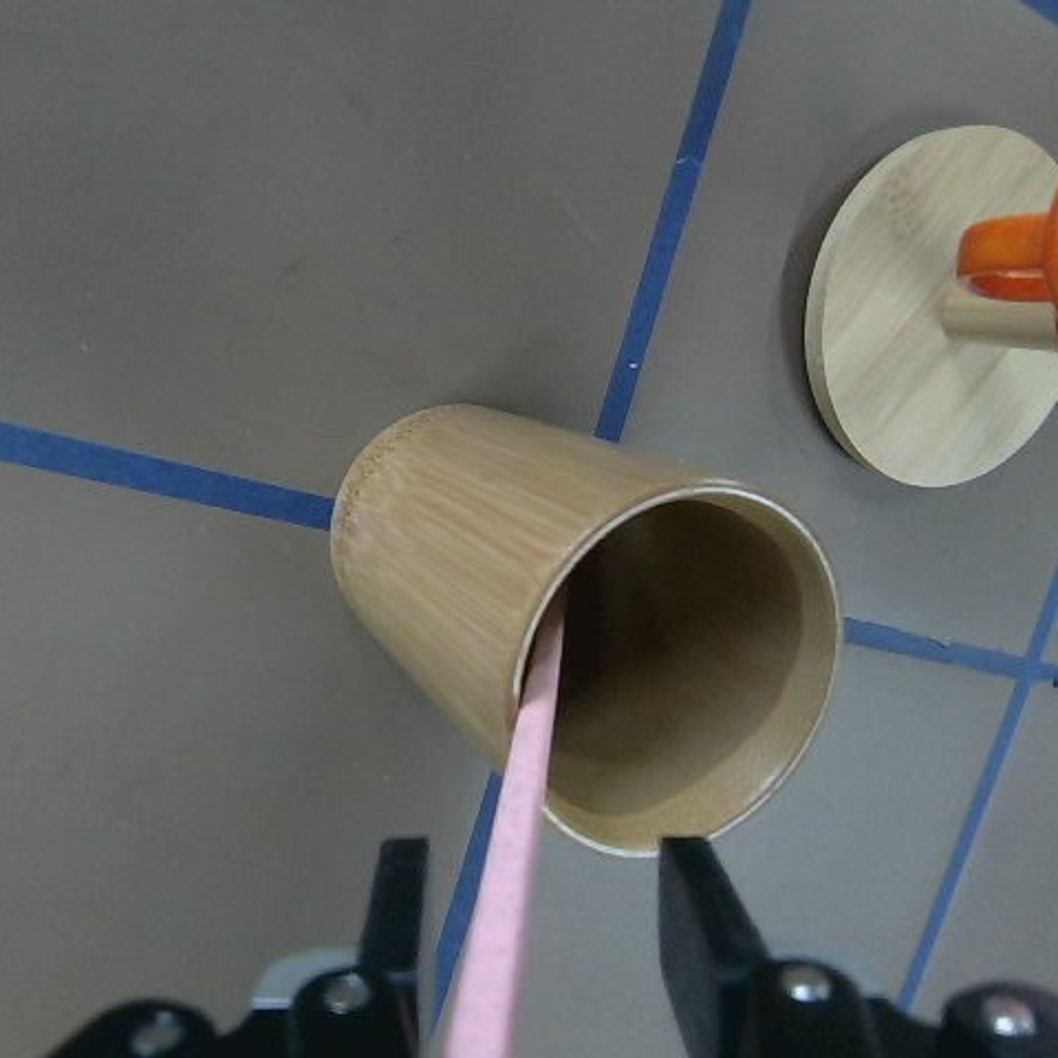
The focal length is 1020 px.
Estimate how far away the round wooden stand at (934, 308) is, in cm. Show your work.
Real span ≈ 12.6 cm
Opposite edges: (929, 134), (940, 489)
Apparent span = √((940 - 929)² + (489 - 134)²) = 355 px
Distance = focal length · real span / apparent span = 1020 · 12.6 / 355 = 36.2 cm
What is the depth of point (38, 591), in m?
0.28
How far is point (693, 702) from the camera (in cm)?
25.2
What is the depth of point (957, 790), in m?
0.44
